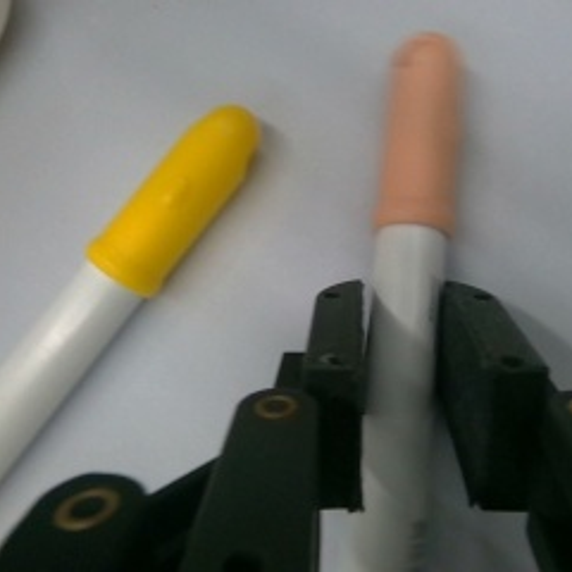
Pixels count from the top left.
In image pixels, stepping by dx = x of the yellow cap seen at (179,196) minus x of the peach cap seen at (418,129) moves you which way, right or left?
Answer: left
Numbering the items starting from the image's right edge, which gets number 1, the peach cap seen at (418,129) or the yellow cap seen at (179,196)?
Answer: the peach cap
